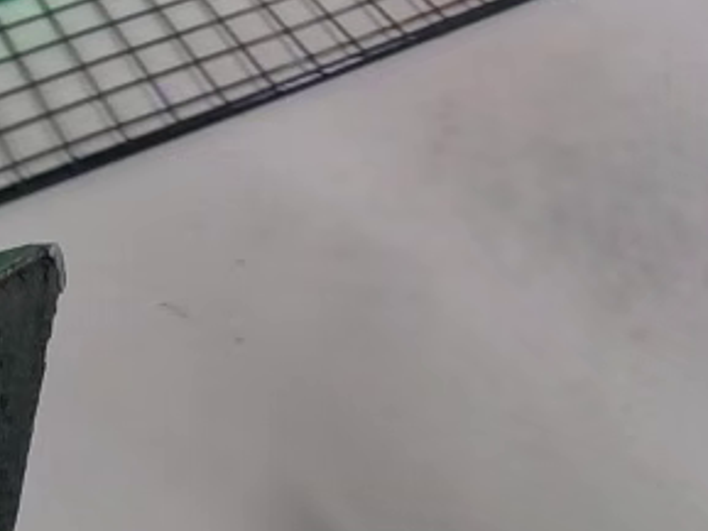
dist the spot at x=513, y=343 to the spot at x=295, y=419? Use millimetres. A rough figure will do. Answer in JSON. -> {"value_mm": 45}
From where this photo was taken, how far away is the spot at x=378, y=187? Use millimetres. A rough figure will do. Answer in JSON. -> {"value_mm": 215}
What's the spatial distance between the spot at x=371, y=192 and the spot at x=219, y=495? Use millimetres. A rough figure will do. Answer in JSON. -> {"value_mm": 76}
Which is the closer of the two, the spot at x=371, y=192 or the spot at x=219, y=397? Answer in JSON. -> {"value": "spot at x=219, y=397"}
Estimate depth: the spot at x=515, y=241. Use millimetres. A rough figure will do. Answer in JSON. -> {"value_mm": 208}
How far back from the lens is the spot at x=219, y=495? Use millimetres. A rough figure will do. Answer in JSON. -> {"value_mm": 171}
